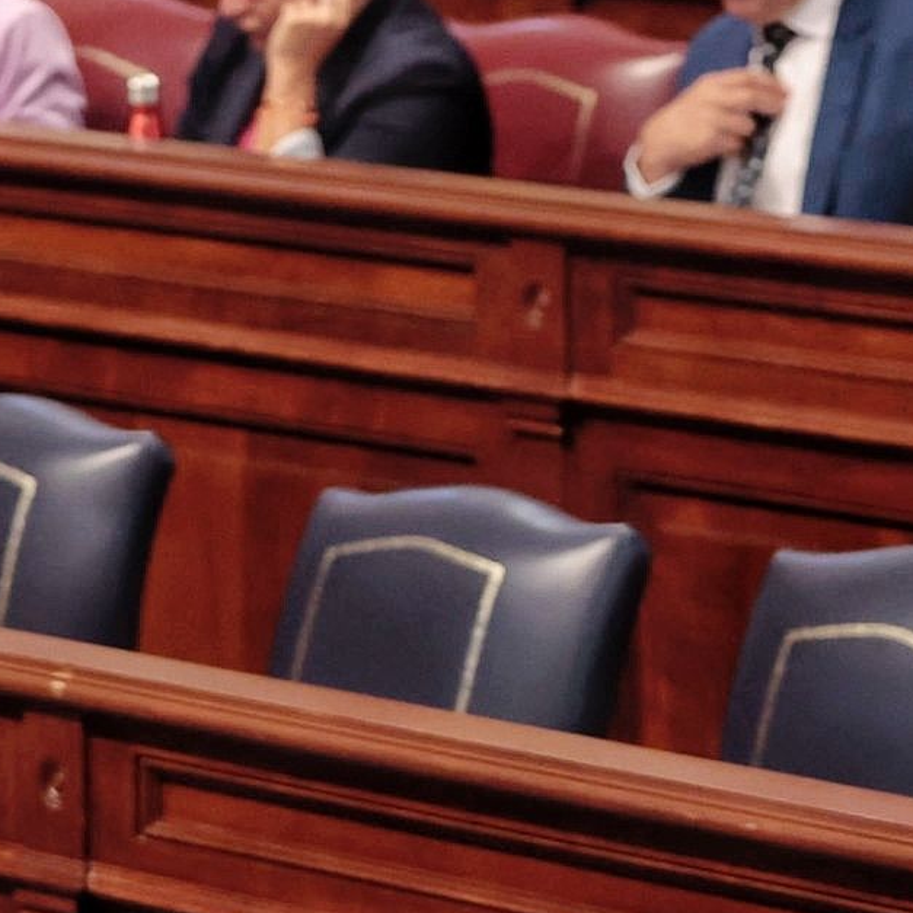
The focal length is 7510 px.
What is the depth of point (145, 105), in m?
9.73
